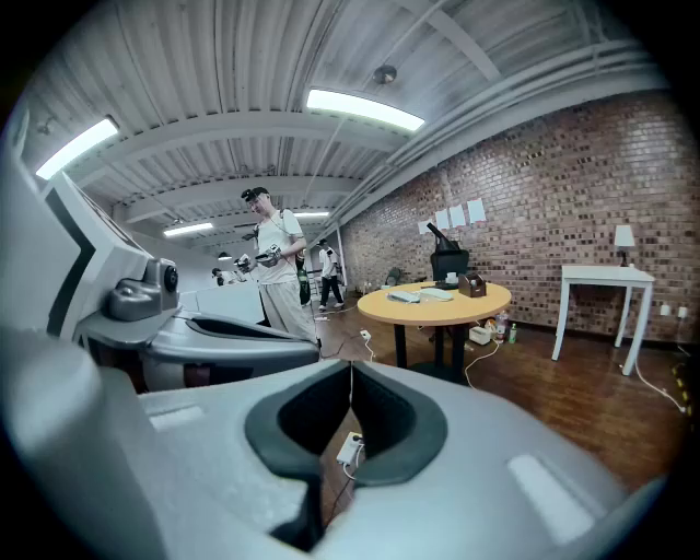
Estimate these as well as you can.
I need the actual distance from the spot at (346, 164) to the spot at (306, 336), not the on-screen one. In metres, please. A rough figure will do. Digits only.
3.2
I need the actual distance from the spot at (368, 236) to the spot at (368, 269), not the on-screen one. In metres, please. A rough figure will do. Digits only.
0.9
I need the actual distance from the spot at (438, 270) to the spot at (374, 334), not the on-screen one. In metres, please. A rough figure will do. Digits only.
1.2
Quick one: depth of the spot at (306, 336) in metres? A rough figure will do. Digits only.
1.5
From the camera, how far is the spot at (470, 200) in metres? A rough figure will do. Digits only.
1.8
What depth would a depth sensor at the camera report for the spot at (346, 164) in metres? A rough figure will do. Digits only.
2.9
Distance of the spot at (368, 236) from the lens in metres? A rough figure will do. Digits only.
4.2
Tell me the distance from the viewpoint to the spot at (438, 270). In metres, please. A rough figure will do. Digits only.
2.0
